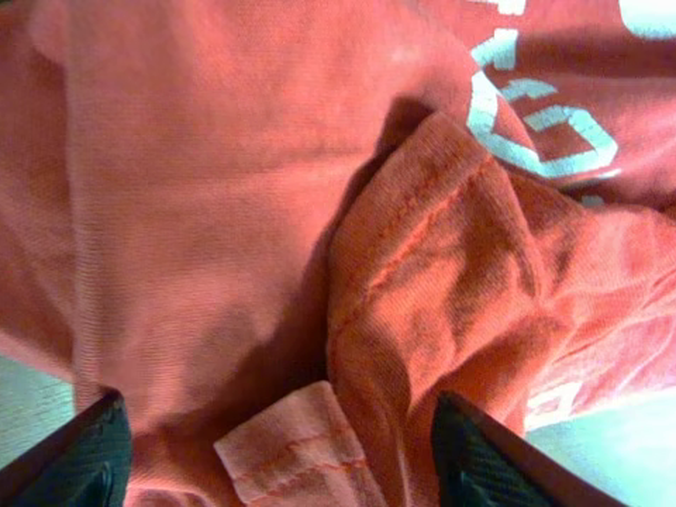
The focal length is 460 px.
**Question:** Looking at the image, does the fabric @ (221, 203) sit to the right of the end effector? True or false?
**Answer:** false

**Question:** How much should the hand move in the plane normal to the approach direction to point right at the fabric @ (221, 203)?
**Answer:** 1.1 cm to the left / 4.2 cm up

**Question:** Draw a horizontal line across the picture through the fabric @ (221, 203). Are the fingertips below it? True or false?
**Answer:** true

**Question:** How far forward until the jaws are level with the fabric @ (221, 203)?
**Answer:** 1.3 cm

